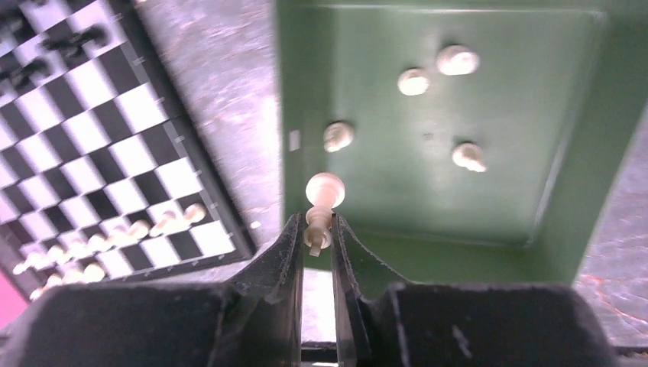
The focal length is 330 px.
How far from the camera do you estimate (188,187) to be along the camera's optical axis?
0.945 ft

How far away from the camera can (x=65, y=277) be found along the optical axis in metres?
0.369

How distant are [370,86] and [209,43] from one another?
12.7cm

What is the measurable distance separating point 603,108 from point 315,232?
0.191 metres

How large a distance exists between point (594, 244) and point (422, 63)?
0.647 feet

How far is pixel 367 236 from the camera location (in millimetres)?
285

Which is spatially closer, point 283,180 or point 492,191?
point 283,180

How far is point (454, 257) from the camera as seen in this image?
0.853 feet

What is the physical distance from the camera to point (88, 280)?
1.186 ft

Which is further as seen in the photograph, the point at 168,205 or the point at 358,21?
the point at 168,205

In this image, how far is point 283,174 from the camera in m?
0.214

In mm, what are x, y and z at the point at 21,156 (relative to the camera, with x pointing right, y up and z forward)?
(-287, 27, 310)

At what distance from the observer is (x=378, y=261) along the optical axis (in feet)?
0.305

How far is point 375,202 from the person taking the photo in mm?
276

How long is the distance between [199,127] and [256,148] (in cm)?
5.2

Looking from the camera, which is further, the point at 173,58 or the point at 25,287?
the point at 25,287

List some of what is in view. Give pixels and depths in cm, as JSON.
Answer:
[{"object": "tray floor", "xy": [489, 183], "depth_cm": 25.1}]

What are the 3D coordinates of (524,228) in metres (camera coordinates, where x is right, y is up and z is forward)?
(0.160, -0.035, 0.259)
